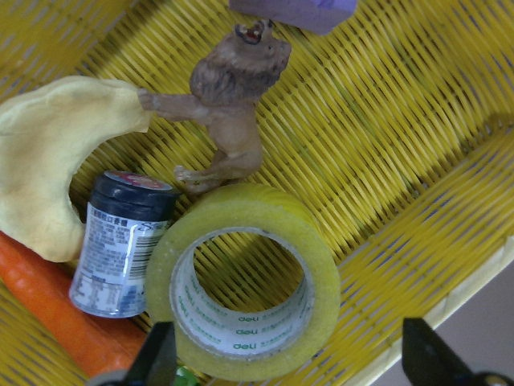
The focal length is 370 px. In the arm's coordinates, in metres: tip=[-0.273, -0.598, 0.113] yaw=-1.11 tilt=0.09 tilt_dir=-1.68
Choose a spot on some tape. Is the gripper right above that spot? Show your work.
Tape: pixel (242, 281)
Where the gripper would land: (265, 254)
Error right in the image ~ -0.016 m
Error up in the image ~ -0.020 m
Image right, in the arm's axes = (cos(yaw), sin(yaw)) = (cos(-1.11), sin(-1.11)) = (0.445, -0.896)
Image up, in the arm's axes = (-sin(yaw), cos(yaw)) = (0.896, 0.445)
Move = error right * image right + error up * image up = -0.016 * (0.445, -0.896) + (-0.020) * (0.896, 0.445) = (-0.025, 0.005) m
New position = tip + move = (-0.273, -0.598) + (-0.025, 0.005) = (-0.298, -0.593) m
Distance to move = sqrt((-0.025)**2 + 0.005**2) = 0.025 m
Lined up (within 0.02 m)? 0.025 >= 0.02, so no
